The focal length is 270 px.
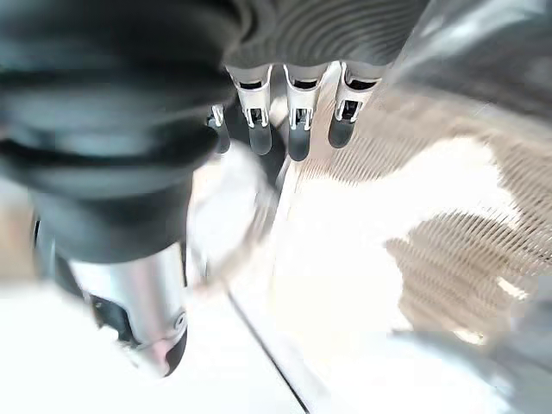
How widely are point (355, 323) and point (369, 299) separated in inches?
1.60

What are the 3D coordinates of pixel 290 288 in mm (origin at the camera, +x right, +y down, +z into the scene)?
(44, 109, 435)

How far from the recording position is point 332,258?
1.239ft

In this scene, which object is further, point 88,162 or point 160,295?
point 160,295

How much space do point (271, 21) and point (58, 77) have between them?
45mm

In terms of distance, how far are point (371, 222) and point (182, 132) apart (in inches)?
12.36

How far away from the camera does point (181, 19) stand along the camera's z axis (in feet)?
0.153

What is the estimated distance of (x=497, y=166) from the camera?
238 mm

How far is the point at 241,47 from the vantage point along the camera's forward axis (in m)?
0.069

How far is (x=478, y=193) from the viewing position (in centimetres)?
25.1

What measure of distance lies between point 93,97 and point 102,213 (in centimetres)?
2.9

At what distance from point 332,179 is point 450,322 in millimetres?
204

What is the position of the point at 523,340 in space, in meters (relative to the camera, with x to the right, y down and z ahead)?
(0.229, 0.106, 0.237)

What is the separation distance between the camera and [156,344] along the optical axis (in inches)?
4.17

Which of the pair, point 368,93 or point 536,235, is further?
point 536,235

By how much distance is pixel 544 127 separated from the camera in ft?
0.703

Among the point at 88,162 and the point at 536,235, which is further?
the point at 536,235

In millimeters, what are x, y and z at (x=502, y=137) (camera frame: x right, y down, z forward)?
(205, -71, 233)

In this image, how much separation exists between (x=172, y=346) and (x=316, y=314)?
0.331 m

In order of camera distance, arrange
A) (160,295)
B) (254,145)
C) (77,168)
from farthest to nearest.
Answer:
1. (254,145)
2. (160,295)
3. (77,168)

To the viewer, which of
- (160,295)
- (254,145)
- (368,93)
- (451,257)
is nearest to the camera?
(160,295)

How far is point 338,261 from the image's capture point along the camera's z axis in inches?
14.63

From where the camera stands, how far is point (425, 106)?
271 mm
